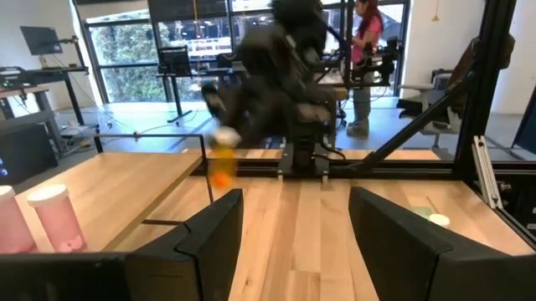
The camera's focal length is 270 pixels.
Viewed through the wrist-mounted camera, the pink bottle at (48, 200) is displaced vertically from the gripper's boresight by 2 inches down.
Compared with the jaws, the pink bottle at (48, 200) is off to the left.
